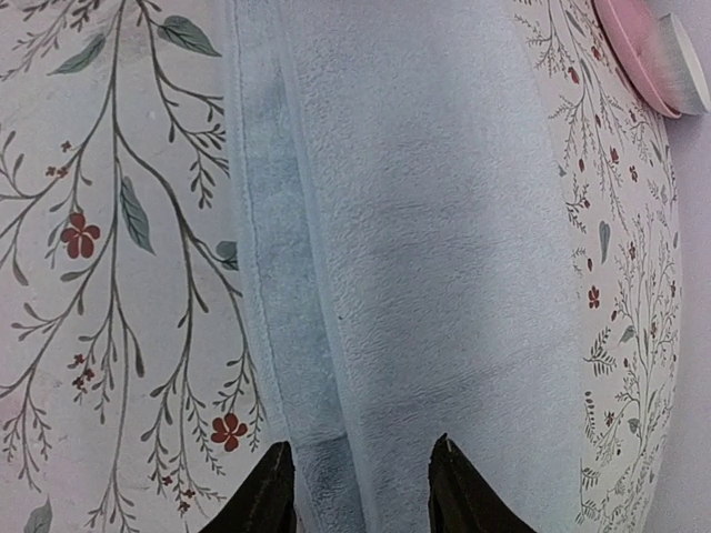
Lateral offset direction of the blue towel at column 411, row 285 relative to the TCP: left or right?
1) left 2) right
2
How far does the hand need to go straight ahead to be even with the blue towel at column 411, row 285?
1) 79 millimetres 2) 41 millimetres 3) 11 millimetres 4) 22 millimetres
1
